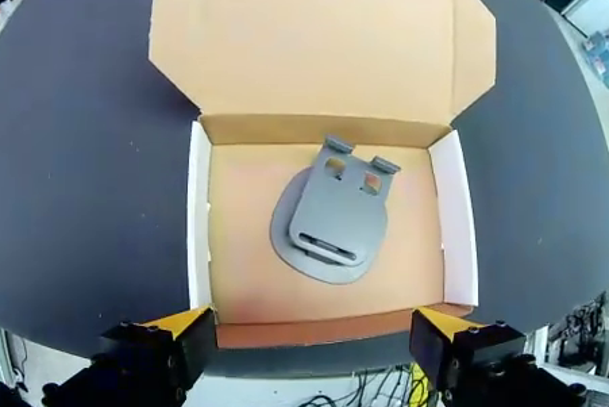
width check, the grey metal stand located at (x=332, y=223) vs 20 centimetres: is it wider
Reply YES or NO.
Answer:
NO.
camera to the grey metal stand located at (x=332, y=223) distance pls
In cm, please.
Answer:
19.0 centimetres.
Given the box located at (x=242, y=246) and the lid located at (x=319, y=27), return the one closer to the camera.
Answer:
The lid.
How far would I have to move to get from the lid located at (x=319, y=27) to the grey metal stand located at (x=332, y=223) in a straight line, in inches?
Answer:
5.3 inches.
